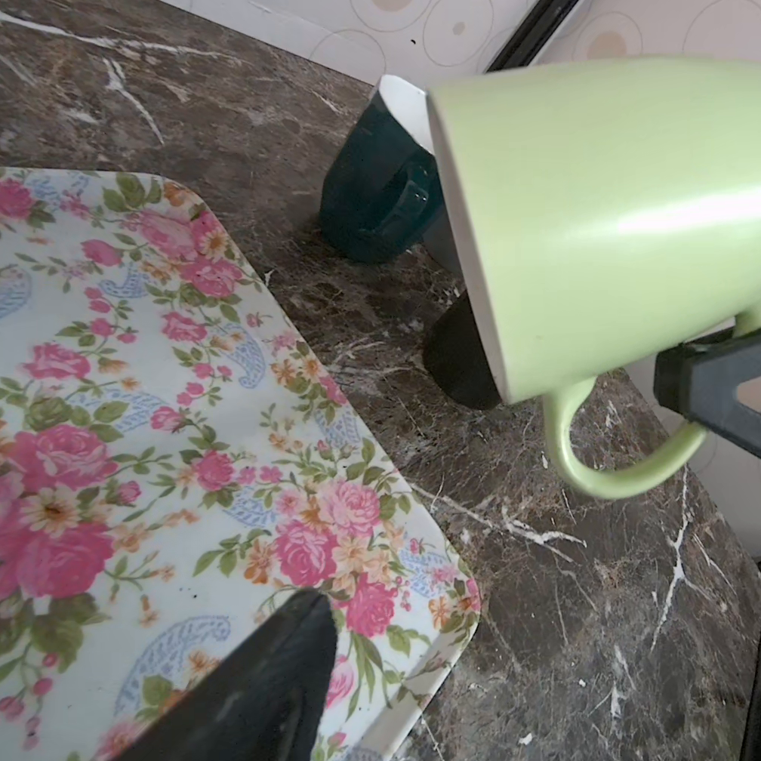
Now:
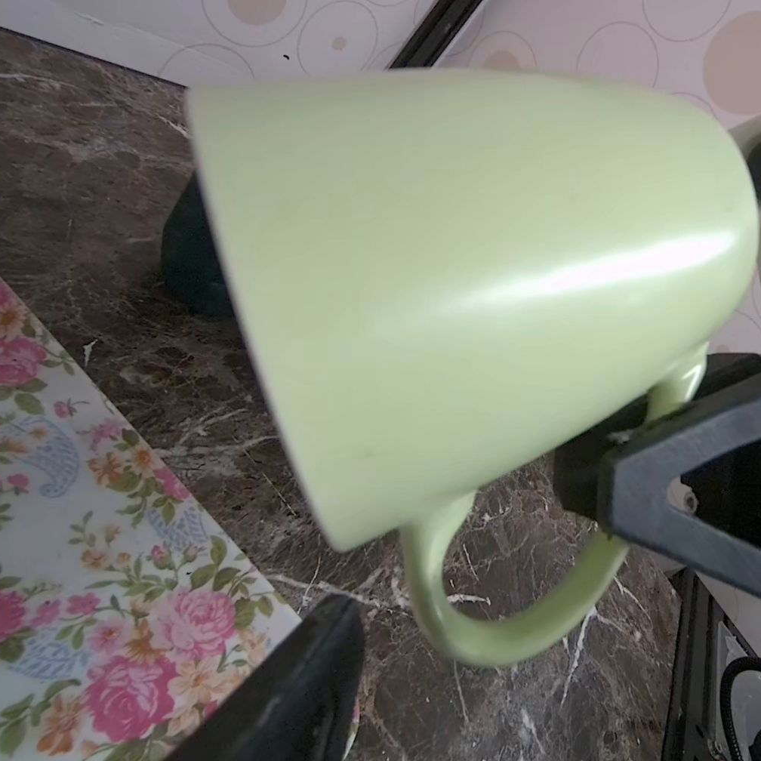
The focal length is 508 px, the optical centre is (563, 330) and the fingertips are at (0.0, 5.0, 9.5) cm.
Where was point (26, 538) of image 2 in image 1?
[231, 415]
